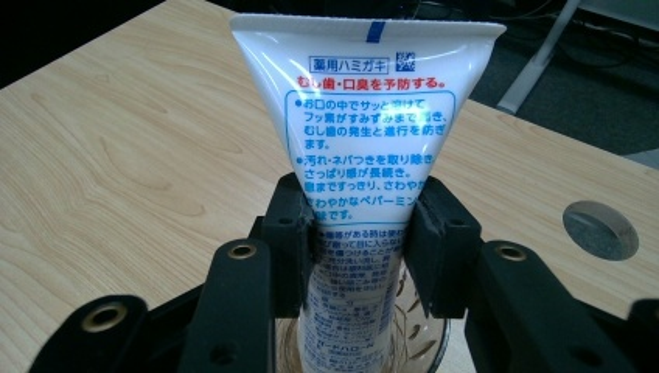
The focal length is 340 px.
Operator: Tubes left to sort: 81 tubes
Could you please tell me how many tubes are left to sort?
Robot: There are 81 tubes left to sort.
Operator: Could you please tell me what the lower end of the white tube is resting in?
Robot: The lower end of the white tube is in a clear glass.
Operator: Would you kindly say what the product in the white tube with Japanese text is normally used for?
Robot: Cleaning teeth.
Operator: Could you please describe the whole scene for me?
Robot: A black gripper is positioned around a white tube printed with blue and red Japanese text. The tube stands in a clear glass on a light wood-grain table, which has a round hole on the right side. The area beyond the table is dark.
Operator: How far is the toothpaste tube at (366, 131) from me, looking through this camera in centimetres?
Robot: 8.1 centimetres
